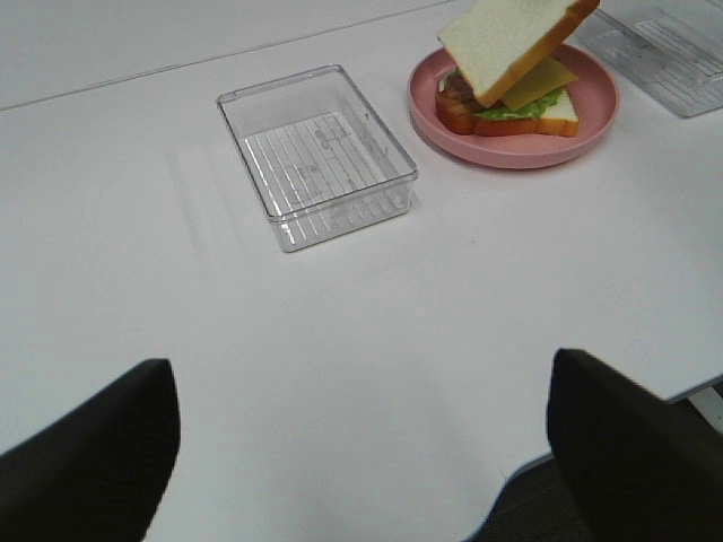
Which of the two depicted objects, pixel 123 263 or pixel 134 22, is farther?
pixel 134 22

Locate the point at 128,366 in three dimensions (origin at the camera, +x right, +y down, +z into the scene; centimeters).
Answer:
(-16.9, 8.8, 41.0)

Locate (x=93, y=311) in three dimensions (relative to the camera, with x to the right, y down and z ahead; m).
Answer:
(-0.211, 0.051, 0.444)

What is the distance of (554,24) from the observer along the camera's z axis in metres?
0.472

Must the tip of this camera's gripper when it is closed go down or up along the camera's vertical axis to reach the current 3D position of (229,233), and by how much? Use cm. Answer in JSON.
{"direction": "up", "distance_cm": 4.3}

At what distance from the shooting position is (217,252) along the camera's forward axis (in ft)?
1.577

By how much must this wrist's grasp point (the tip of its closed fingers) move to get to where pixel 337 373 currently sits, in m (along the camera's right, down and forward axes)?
(-0.016, 0.059, 0.278)

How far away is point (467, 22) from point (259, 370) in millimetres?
396

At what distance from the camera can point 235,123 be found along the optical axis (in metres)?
0.572

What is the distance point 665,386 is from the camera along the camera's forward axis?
382mm

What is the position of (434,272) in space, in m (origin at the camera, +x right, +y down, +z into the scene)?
(0.061, 0.022, 0.456)

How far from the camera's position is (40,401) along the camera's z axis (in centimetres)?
39.5

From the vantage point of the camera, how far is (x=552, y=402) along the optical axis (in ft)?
0.388

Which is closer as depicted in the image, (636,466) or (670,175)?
(636,466)

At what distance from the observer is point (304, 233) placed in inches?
18.44

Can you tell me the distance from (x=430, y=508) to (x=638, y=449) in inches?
10.98

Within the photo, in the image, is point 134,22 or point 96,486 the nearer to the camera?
point 96,486

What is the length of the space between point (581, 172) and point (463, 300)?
194mm

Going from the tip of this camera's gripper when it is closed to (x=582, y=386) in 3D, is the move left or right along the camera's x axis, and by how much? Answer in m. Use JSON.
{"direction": "right", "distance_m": 0.041}

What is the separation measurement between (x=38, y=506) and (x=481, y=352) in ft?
1.183

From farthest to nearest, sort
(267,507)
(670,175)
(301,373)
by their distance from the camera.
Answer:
1. (670,175)
2. (301,373)
3. (267,507)

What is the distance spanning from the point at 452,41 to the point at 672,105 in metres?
0.237

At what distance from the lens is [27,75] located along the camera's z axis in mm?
681

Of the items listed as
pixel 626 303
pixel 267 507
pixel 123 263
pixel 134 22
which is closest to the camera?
pixel 267 507

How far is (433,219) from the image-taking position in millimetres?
496

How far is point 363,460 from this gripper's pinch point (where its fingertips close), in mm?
258

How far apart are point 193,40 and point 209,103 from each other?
148mm
